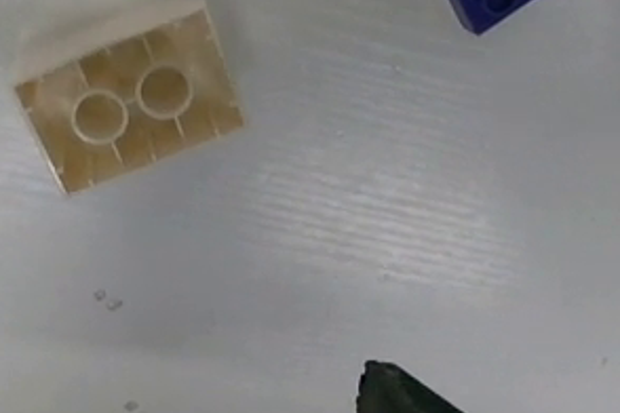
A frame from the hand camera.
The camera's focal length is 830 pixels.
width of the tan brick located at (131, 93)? 4.6 centimeters
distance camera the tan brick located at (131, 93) 18.7 centimeters
